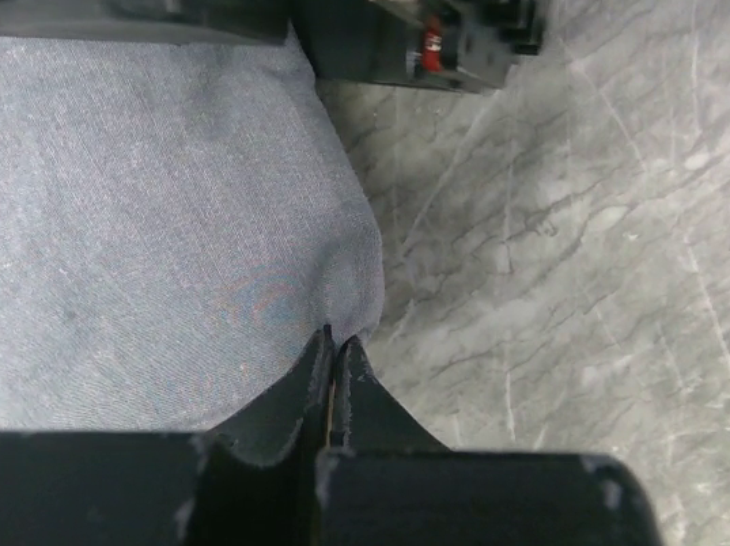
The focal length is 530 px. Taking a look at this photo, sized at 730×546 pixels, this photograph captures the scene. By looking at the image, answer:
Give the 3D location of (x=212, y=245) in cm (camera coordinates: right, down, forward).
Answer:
(-4.4, -0.8, 15.3)

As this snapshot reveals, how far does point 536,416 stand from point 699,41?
0.150m

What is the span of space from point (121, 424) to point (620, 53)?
20.8 cm

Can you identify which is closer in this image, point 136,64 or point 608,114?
point 136,64

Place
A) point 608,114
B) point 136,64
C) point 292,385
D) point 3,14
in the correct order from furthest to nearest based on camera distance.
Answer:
point 608,114 > point 136,64 > point 292,385 > point 3,14

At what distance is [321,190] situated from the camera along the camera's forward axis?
151 millimetres

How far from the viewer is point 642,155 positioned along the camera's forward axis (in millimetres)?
194

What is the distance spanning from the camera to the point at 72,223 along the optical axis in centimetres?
15.5

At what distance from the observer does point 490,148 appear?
18.5 centimetres

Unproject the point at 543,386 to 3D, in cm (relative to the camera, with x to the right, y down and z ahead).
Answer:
(7.1, 4.6, 21.3)

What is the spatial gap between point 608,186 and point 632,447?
115 mm

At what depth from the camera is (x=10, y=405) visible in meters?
0.172

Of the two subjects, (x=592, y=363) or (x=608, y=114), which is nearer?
(x=608, y=114)

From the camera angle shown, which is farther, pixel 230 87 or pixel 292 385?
pixel 230 87

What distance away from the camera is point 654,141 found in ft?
0.635

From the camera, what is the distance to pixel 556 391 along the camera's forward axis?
21.4 cm

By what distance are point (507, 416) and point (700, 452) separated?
0.097 metres

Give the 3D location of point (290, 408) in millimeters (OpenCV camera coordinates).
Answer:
(-13, 23, 90)

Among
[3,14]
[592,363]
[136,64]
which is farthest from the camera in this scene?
[592,363]

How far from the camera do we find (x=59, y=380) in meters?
0.167

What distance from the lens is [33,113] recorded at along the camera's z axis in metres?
0.148

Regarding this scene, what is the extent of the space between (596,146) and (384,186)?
78 millimetres
